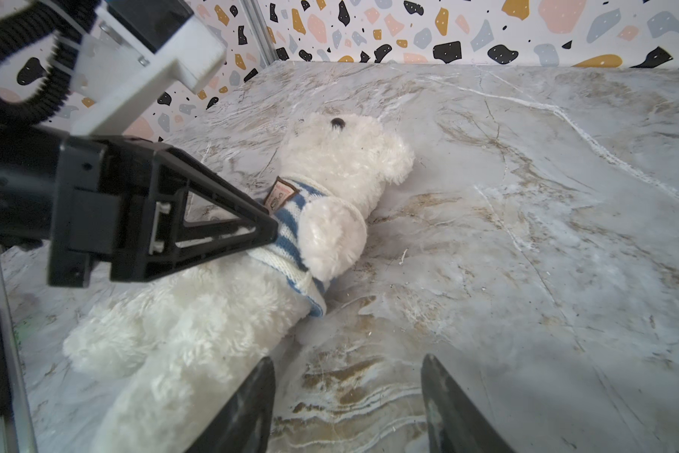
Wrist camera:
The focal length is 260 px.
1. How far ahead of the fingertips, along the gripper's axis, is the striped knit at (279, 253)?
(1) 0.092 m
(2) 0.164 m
1
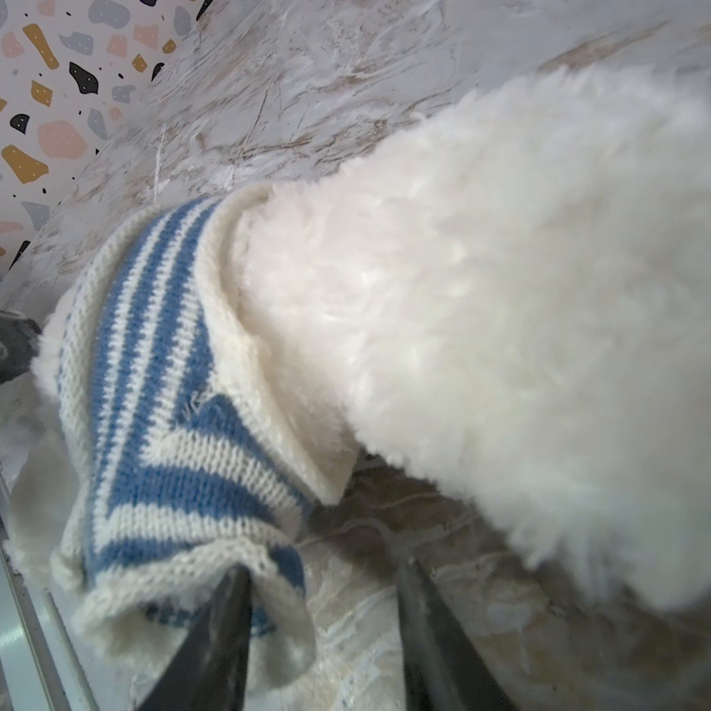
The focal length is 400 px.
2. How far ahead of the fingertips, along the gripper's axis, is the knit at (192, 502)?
0.006 m
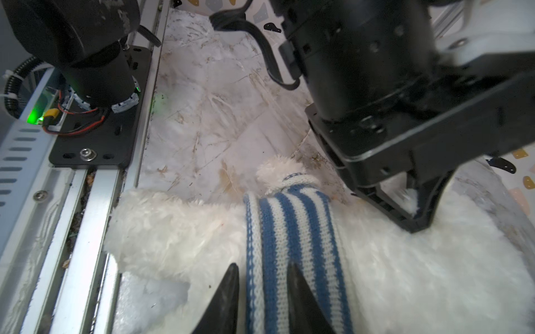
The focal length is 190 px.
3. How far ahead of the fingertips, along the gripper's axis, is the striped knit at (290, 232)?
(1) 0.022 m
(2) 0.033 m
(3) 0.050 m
1
